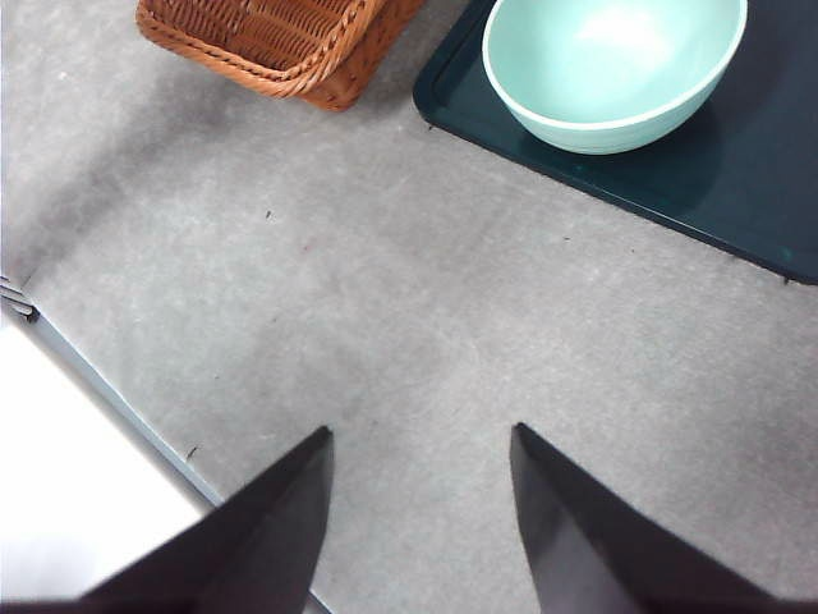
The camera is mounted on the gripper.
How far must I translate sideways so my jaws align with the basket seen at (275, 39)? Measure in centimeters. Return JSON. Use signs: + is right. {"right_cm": -11}
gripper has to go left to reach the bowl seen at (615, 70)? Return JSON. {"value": false}
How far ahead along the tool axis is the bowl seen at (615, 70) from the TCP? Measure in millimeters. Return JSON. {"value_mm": 250}
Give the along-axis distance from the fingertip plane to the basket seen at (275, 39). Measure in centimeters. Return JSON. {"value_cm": 36}
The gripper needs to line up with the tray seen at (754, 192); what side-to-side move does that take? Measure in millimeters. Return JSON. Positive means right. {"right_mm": 163}
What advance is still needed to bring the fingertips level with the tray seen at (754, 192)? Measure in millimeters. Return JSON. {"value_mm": 178}
